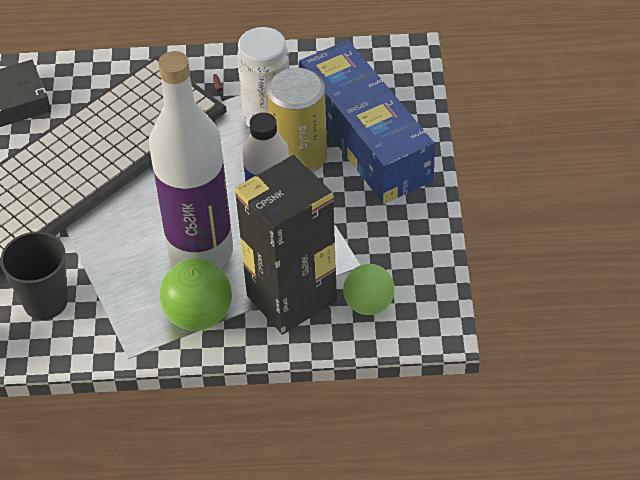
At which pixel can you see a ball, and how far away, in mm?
(368,289), 1686 mm

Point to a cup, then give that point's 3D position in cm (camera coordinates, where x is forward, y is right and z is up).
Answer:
(37, 265), at (174.1, -31.6, -2.9)

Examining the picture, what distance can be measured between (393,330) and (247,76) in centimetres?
35.5

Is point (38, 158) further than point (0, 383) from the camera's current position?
Yes

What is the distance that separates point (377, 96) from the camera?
1.842m

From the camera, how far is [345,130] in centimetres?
183.8

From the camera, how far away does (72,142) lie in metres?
1.878

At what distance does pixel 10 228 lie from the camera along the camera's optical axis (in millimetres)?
1797

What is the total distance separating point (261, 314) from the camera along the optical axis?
173.2cm

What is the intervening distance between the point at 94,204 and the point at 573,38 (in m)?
1.613

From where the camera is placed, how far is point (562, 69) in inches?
123.40

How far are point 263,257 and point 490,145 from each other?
1446 millimetres

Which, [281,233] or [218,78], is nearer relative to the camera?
[281,233]

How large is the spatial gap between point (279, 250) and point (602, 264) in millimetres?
1344

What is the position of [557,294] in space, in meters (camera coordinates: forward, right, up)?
(2.783, 0.425, -0.098)

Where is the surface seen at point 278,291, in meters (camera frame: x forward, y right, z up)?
(1.649, -0.044, -0.055)

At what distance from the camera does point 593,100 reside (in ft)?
10.099

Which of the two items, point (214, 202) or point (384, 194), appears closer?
point (214, 202)

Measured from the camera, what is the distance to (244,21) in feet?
10.661
